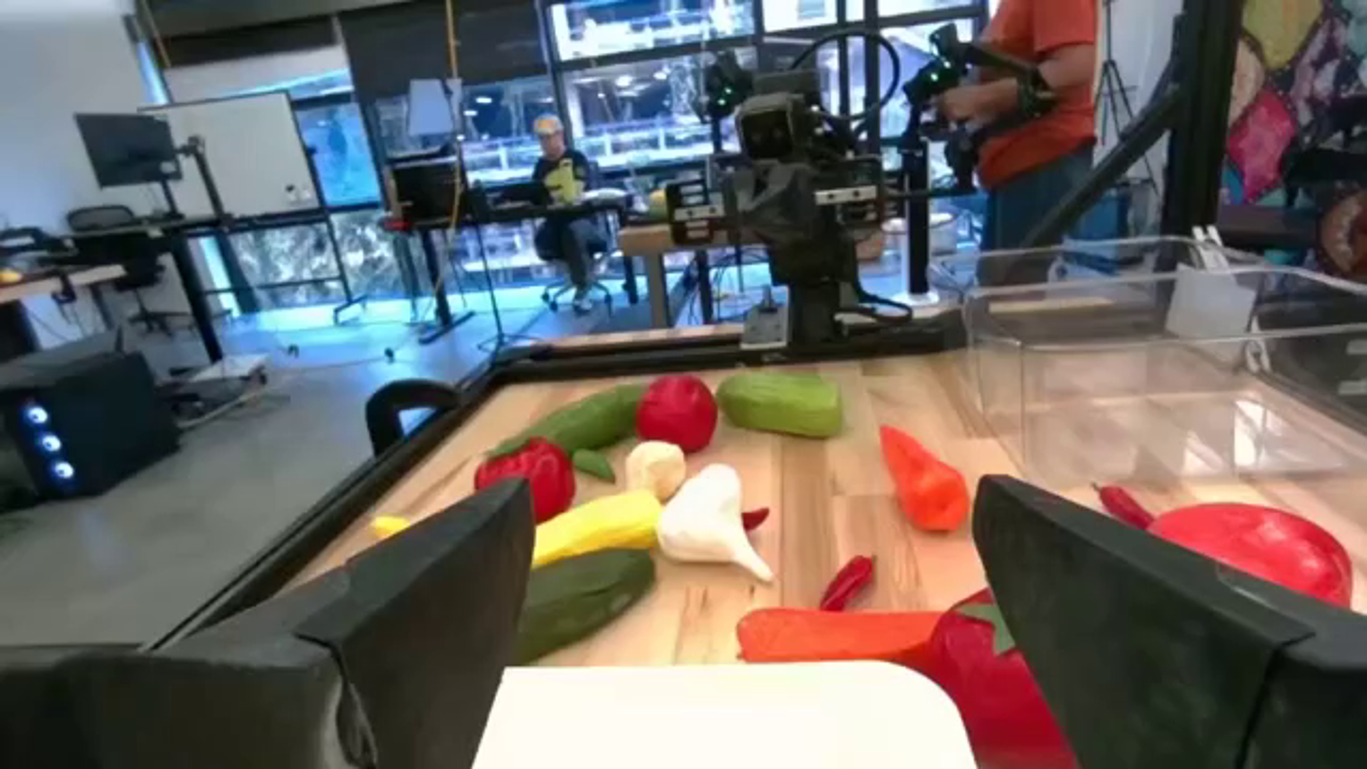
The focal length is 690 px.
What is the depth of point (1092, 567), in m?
0.079
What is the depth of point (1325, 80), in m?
2.520
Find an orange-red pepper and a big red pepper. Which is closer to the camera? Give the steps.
Orange-red pepper: pixel (932, 490), depth ~ 41.8 cm
Big red pepper: pixel (676, 413), depth ~ 55.0 cm
Comparison: 41.8 < 55.0
Closer: orange-red pepper
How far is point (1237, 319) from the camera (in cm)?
56.2
